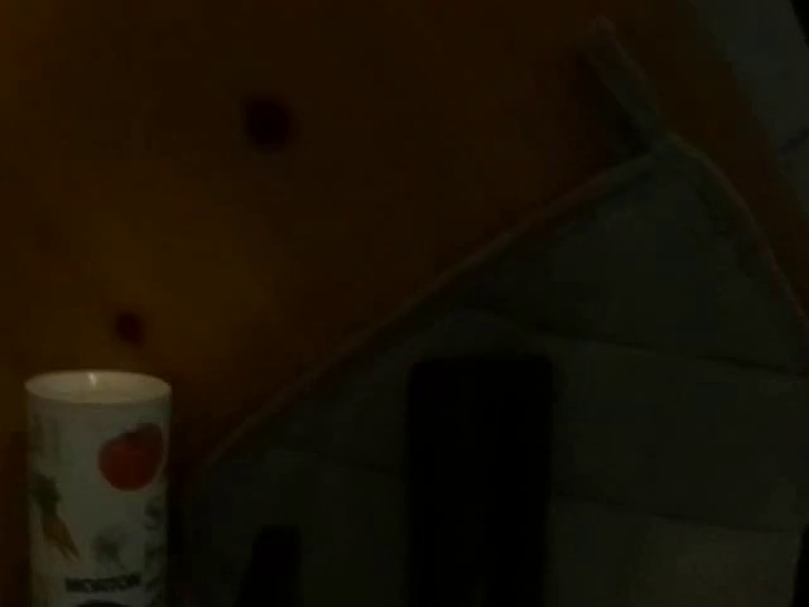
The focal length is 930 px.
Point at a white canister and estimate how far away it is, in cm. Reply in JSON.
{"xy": [96, 409], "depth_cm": 25.5}
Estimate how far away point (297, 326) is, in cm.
29.0
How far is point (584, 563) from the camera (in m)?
0.31
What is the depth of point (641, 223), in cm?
28.1
